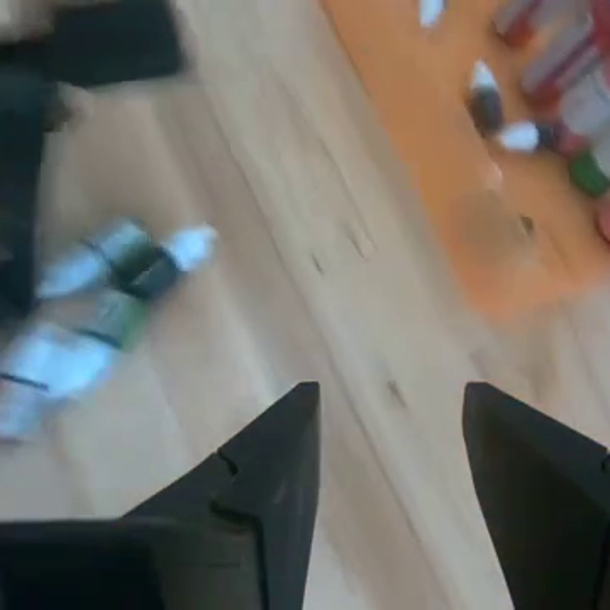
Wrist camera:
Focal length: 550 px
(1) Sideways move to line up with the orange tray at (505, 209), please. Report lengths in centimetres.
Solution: right by 6.8 cm
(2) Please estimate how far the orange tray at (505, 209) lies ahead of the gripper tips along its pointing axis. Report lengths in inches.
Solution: roughly 6.5 in
